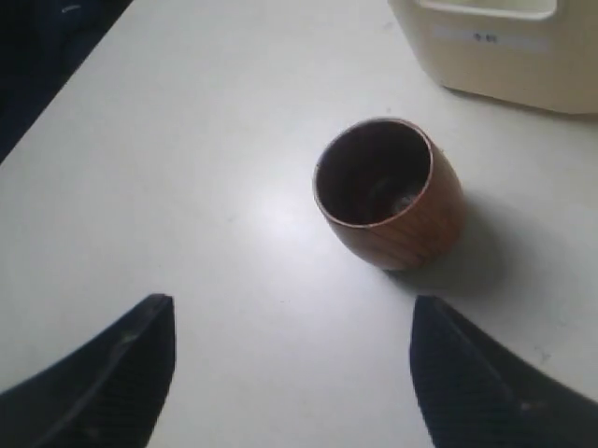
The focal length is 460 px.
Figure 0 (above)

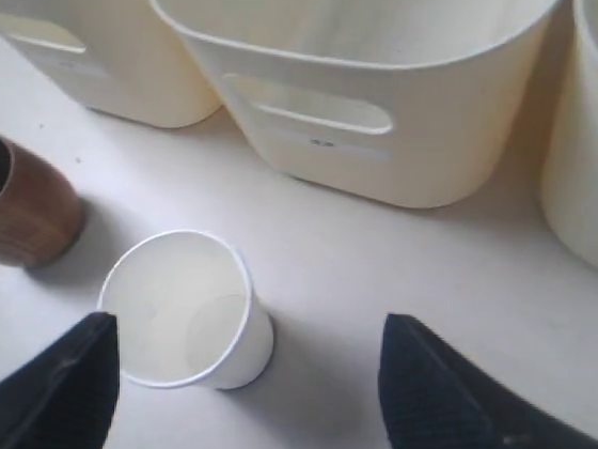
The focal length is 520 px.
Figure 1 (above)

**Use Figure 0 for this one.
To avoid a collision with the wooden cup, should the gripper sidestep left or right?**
left

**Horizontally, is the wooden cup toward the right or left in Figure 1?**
left

